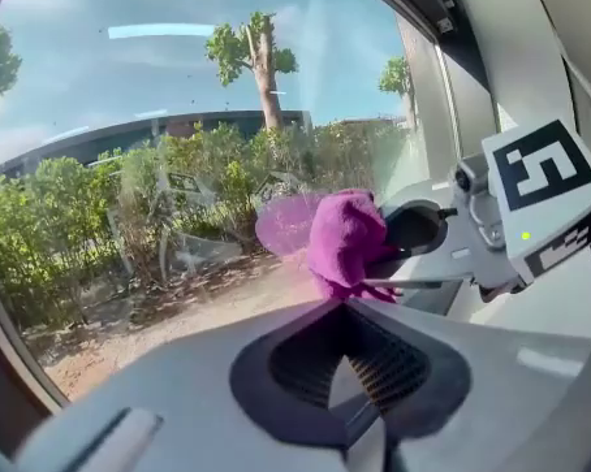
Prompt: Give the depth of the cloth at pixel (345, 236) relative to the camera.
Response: 14.0cm.

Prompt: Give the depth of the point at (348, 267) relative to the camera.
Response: 14.6cm.

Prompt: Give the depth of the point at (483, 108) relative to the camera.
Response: 31.4cm.

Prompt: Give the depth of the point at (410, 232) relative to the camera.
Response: 16.5cm.

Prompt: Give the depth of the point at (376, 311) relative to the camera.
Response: 9.0cm.

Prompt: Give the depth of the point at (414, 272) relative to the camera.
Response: 13.7cm.

